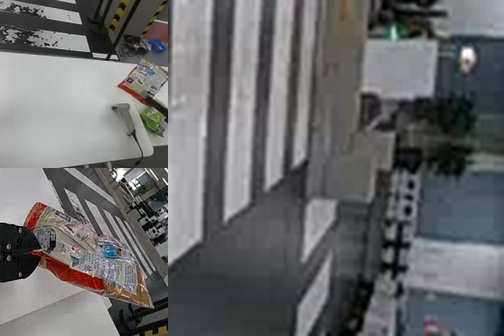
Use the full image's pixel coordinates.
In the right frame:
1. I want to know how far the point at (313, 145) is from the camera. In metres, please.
6.77 m.
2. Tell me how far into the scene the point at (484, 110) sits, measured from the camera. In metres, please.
14.55 m.
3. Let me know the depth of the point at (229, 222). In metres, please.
4.33 m.
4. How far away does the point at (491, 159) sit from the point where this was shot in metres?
14.53 m.
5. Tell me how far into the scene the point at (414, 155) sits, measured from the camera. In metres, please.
14.73 m.
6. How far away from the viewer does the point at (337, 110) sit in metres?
7.18 m.
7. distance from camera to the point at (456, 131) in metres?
14.57 m.
